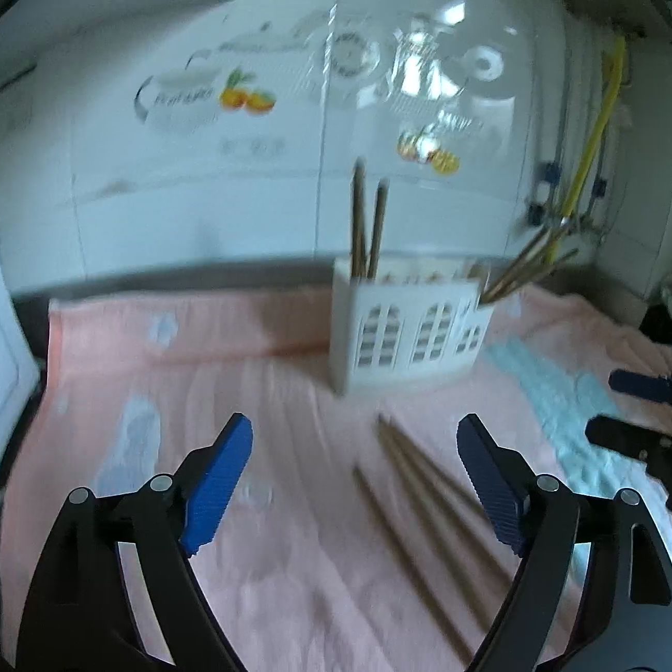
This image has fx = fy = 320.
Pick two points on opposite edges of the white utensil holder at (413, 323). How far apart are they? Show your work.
Actual size ≈ 13.9 cm
Edge pixels: (411, 259), (411, 381)
Size in pixels = 381 - 259 = 122 px
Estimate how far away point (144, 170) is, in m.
0.28
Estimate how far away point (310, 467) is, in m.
0.27
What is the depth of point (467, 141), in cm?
37.7
